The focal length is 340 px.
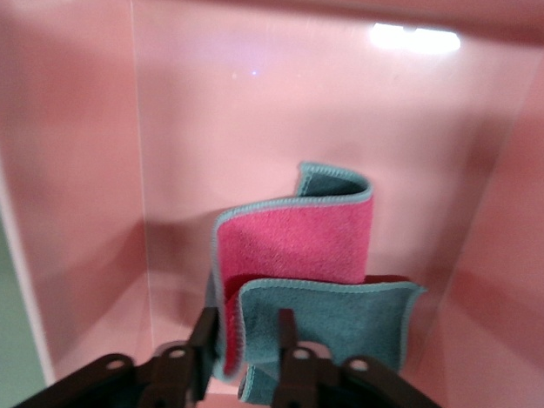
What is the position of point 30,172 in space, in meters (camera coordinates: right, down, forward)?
(-0.081, -0.010, 0.112)

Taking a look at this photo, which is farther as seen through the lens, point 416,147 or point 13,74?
point 416,147

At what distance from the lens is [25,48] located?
0.104m

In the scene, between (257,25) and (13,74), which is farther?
(257,25)

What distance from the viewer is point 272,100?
0.613ft

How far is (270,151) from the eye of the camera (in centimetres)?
19.9

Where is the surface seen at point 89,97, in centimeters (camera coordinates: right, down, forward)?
(-7.6, -4.4, 14.0)

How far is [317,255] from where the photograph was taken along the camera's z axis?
210mm

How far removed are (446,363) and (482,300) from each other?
2.48 inches

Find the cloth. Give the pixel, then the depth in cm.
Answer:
[296, 257], 21.1 cm

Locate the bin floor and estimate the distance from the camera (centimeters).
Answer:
[252,110], 18.9 centimeters

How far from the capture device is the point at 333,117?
0.192 metres

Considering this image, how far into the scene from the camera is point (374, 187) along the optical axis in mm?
210

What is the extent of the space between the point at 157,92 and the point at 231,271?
0.112m

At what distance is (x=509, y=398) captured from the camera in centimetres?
19.1

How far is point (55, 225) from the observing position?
12.7cm

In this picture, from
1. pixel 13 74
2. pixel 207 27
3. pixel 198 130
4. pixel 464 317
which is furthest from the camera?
pixel 464 317

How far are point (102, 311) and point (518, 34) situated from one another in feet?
0.854

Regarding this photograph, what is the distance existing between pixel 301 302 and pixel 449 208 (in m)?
0.115
